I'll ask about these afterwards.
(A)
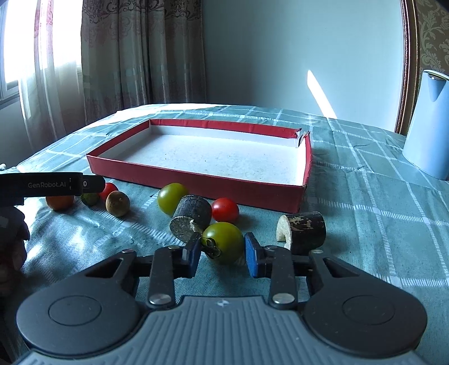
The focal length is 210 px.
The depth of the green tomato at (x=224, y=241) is 0.150 m.
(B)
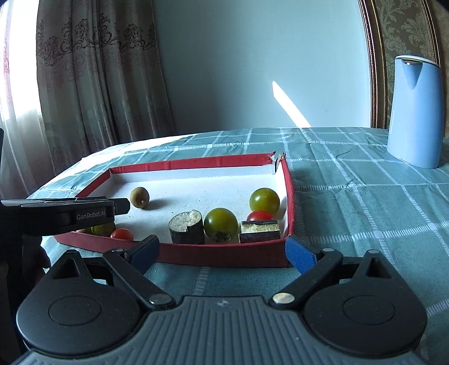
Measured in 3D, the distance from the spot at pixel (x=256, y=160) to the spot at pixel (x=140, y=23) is 1.315 m.
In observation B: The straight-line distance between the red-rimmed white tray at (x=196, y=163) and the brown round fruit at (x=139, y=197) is 0.112 m.
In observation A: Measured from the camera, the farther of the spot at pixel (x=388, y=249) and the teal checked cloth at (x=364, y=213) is the teal checked cloth at (x=364, y=213).
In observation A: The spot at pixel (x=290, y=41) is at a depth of 0.889 m.
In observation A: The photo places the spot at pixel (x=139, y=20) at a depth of 0.764 m.
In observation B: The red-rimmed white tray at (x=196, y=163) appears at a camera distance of 0.342 m.
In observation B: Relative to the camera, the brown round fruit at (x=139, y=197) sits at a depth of 0.276 m.
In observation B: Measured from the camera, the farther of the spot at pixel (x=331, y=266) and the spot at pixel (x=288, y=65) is the spot at pixel (x=288, y=65).
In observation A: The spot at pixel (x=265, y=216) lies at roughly 0.212 m from the camera.
